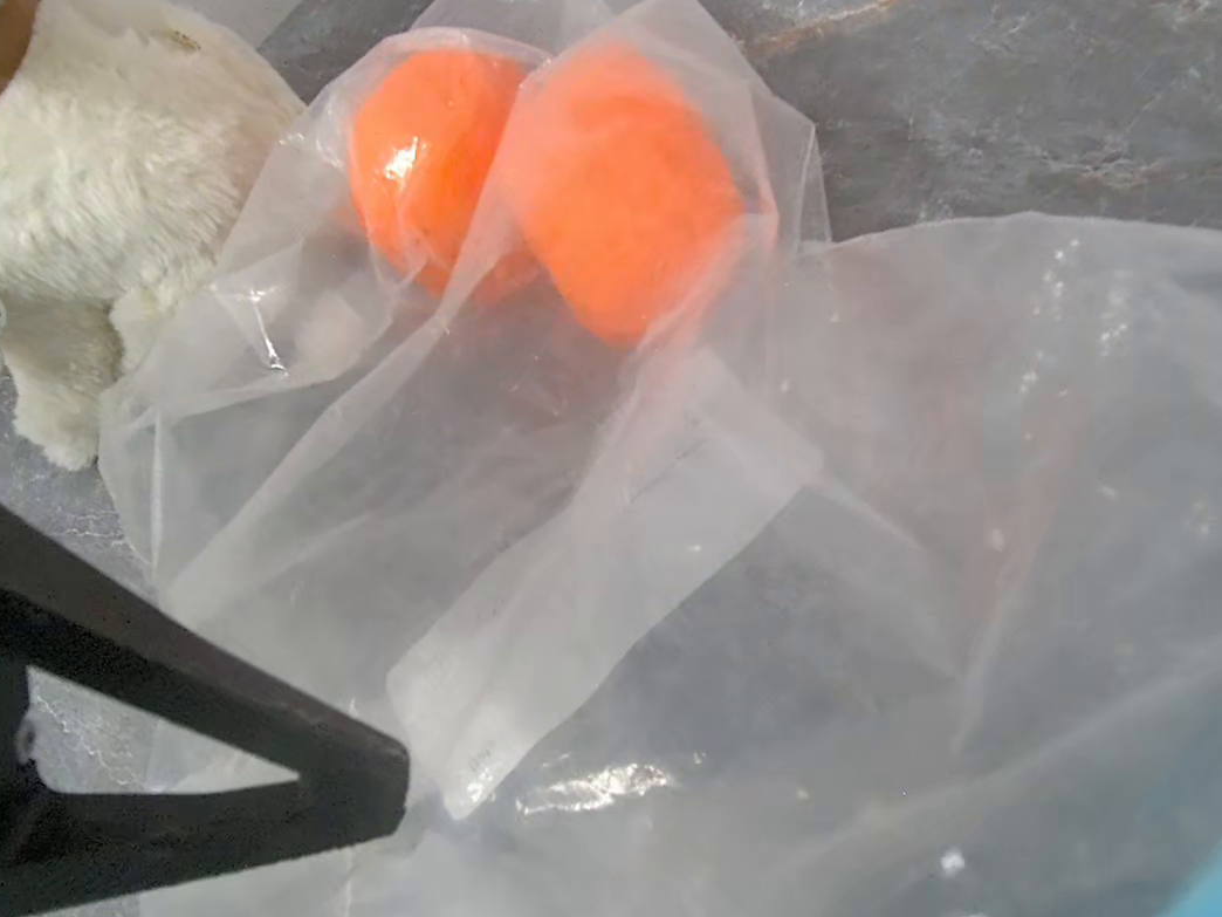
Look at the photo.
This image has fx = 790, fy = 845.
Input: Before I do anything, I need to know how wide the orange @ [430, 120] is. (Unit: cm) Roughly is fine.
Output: About 5 centimeters.
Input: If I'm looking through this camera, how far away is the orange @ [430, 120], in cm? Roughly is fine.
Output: 24 centimeters or so.
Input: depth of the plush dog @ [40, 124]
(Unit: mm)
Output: Around 235 millimeters.
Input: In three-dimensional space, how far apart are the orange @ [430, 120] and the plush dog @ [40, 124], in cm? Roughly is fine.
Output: About 12 centimeters apart.
